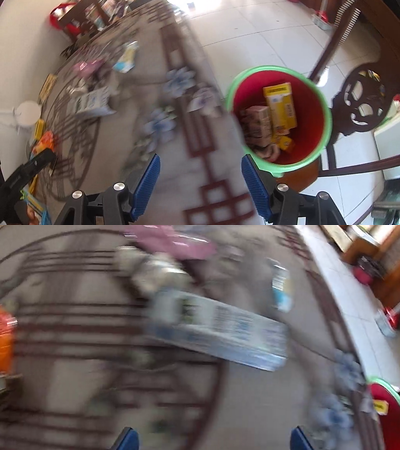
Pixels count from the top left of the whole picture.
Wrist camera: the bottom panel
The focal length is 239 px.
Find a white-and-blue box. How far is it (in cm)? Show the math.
Position in the image: (217, 329)
Opposite edges: (146, 308), (286, 351)
Size in pixels = √((286 − 146)² + (351 − 308)²) = 146 px
True size ≈ 15.5 cm
Distance from the camera = focal length × true size / size in pixels = 239 × 15.5 / 146 = 25.4 cm
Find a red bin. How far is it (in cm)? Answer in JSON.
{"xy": [397, 434], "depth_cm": 44.8}
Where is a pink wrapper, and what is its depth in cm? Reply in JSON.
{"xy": [171, 236], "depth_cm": 29.7}
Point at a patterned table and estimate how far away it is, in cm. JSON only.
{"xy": [70, 341], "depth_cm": 23.0}
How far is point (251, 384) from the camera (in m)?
0.265
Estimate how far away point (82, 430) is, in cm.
19.5
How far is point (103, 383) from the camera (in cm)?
22.1
